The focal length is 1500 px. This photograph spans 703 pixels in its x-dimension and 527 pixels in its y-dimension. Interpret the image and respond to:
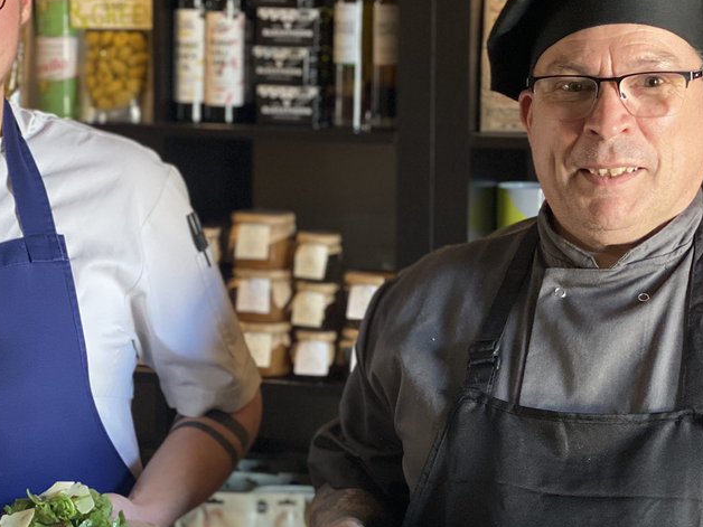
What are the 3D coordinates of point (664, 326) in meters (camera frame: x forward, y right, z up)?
(1.73, 0.36, -0.07)

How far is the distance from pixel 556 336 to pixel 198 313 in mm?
615

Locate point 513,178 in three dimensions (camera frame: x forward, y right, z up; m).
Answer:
(3.01, 0.32, 0.17)

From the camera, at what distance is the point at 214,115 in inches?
111

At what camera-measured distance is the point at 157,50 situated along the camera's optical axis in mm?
2791

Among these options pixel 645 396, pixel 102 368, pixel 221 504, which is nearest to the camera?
pixel 645 396

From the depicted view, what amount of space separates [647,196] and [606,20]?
0.21 meters

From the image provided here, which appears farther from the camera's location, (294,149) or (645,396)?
(294,149)

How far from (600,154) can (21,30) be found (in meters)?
1.50

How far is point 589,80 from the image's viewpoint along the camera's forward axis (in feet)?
5.71

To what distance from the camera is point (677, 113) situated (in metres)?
1.73

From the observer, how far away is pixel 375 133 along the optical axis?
8.94ft

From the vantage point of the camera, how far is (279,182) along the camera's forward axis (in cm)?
322

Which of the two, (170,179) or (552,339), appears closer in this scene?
(552,339)

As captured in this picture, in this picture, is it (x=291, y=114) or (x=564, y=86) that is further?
(x=291, y=114)

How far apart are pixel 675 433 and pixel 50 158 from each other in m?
0.97

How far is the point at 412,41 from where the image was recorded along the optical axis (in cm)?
267

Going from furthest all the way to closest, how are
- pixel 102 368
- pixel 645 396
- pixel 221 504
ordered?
pixel 221 504
pixel 102 368
pixel 645 396

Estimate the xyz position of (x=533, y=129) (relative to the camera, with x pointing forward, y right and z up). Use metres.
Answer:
(1.79, 0.21, 0.16)

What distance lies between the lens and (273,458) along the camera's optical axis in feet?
9.86

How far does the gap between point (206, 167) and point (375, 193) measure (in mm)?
385

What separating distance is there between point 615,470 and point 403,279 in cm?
41

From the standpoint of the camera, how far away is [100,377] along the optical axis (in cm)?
206
